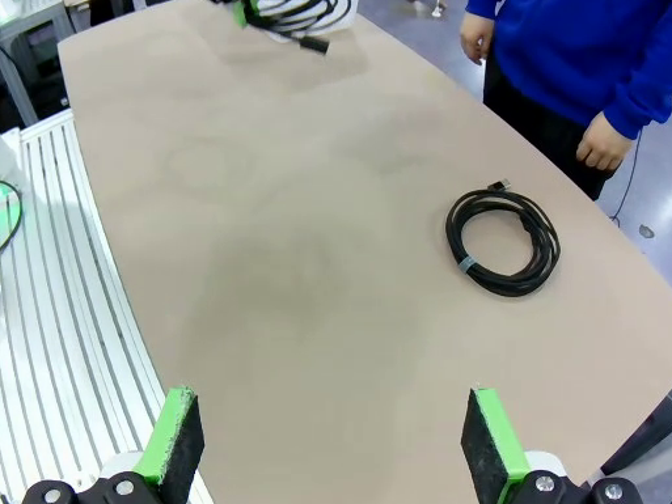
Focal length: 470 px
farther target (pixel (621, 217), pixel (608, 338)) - Pixel (621, 217).
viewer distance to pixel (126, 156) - 63 centimeters.
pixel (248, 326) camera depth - 47 centimeters.
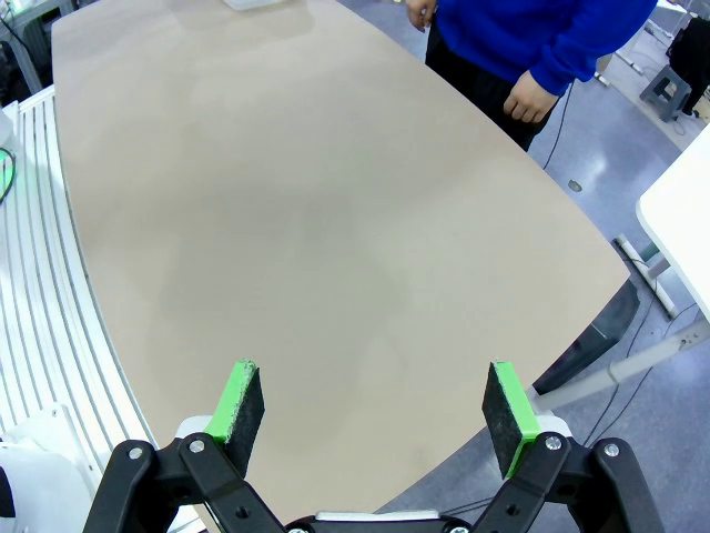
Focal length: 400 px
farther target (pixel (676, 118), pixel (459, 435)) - Pixel (676, 118).
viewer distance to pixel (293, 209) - 45 centimeters.
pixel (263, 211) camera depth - 44 centimeters.
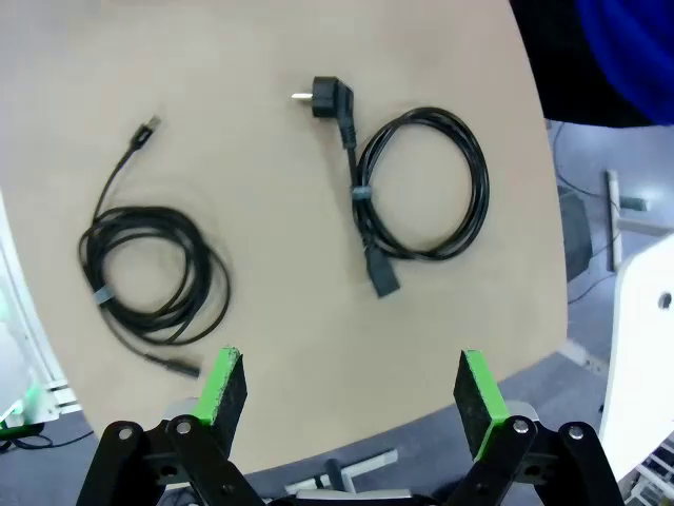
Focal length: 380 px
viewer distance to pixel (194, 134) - 31 centimeters.
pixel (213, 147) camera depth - 32 centimeters.
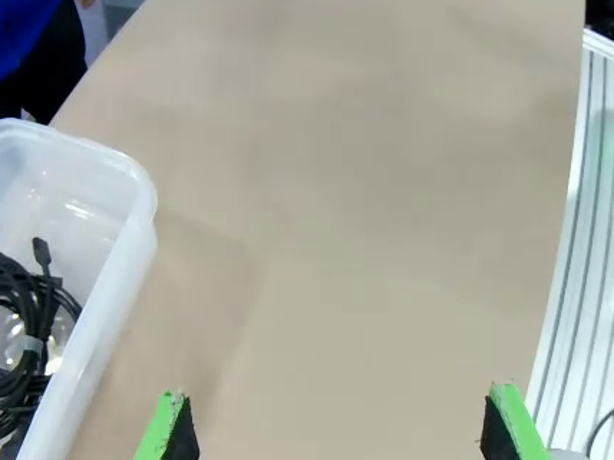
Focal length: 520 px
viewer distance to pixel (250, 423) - 44 centimeters.
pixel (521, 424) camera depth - 11 centimeters.
